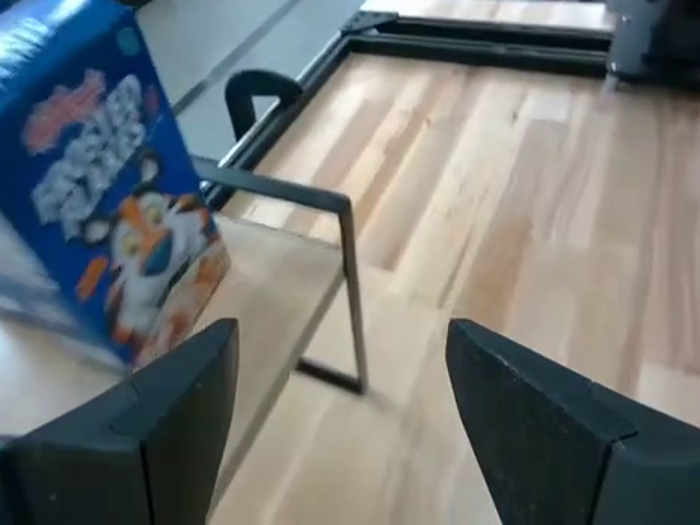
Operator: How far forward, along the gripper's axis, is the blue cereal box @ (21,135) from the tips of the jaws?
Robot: 3cm.
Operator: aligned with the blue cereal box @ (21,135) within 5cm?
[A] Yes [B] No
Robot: [B] No
